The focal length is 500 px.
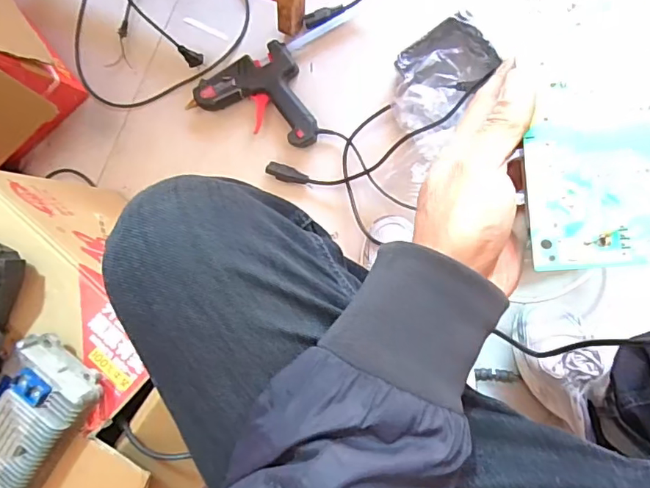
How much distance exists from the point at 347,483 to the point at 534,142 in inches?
8.30

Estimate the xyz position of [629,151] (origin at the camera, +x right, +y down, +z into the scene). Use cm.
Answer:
(17.0, -5.2, 27.4)

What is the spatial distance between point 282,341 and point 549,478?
0.179m

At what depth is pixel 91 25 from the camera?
0.830m

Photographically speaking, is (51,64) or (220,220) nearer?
(220,220)

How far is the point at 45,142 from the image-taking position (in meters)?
0.858

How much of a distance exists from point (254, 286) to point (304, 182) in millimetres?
492

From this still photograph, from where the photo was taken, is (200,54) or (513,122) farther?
(200,54)

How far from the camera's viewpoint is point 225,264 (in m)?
0.290

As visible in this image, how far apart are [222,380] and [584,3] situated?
70.0cm

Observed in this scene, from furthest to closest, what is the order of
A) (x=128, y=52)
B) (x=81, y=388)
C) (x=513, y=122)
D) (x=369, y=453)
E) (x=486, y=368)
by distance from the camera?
(x=128, y=52) → (x=486, y=368) → (x=81, y=388) → (x=513, y=122) → (x=369, y=453)

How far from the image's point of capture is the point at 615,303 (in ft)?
2.223

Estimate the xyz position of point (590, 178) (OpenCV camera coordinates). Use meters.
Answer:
(0.151, -0.037, 0.279)

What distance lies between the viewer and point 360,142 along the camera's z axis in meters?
0.735

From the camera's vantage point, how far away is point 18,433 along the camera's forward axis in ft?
1.547

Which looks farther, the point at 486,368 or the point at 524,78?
the point at 486,368

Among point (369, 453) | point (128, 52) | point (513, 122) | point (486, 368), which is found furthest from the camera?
point (128, 52)

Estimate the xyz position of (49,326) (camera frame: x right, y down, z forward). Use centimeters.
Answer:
(-27.9, 8.4, 52.1)

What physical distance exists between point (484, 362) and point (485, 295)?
0.503 metres

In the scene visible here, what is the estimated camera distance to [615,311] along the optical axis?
2.217 feet

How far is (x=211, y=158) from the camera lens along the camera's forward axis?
81.1 cm

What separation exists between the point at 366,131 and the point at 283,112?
0.421 ft

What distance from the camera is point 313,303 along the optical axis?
301 millimetres
